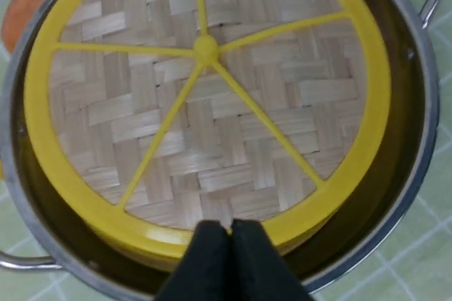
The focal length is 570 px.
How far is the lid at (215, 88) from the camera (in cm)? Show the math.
Physical size ≈ 20.9 cm
Edges: (25, 109), (389, 69)
Size in pixels = √((389 − 25)² + (109 − 69)²) = 366 px
Depth = focal length × physical size / size in pixels = 570 × 20.9 / 366 = 32.5 cm
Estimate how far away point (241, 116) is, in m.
0.311
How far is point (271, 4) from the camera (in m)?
0.339
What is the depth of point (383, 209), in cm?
32.3
